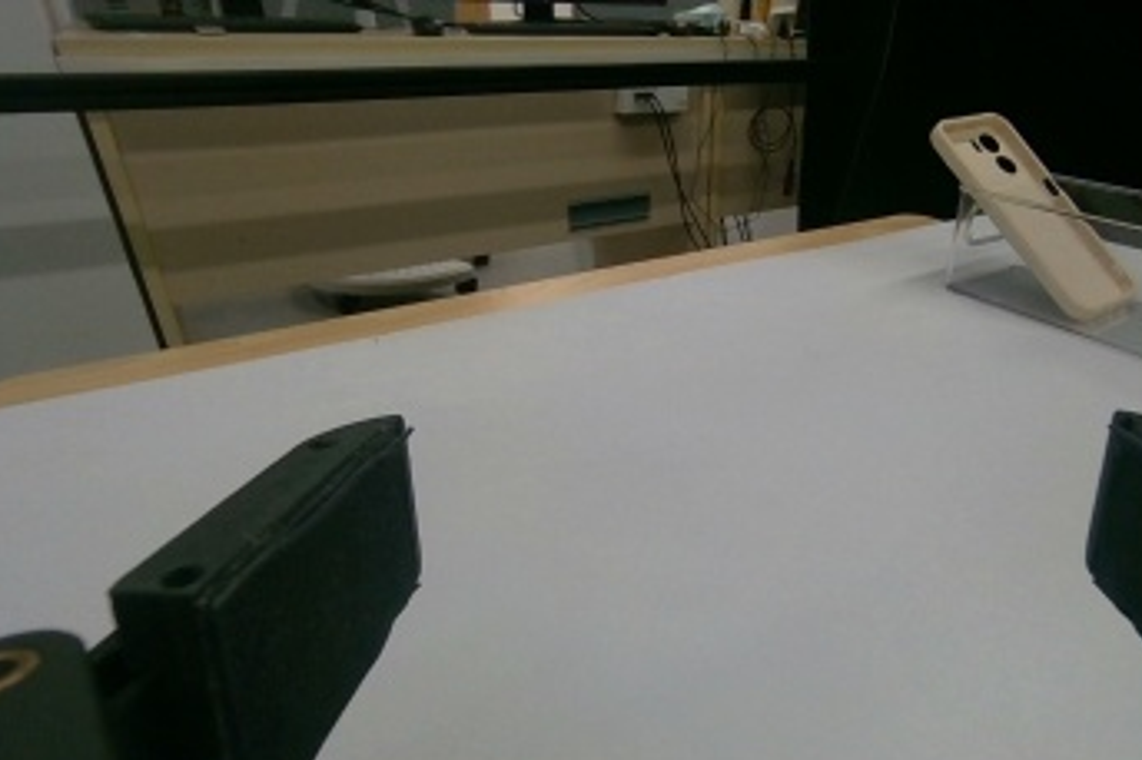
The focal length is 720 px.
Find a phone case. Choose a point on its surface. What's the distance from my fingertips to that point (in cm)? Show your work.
Where the fingertips would meet: at (736, 445), depth ≈ 11.4 cm
Phone case: at (997, 170), depth ≈ 51.4 cm
Forward = object depth - fingertip depth = 51.4 - 11.4 = 40.0 cm
Right of the fingertips ≈ 22.1 cm
Down from the fingertips ≈ -17.1 cm
Straight-line distance = √(forward² + right² + down²) = √(40.0² + 22.1² + (-17.1)²) = 48.8 cm
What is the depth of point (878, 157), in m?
1.549
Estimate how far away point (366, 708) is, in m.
0.200
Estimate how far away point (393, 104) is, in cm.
131.6
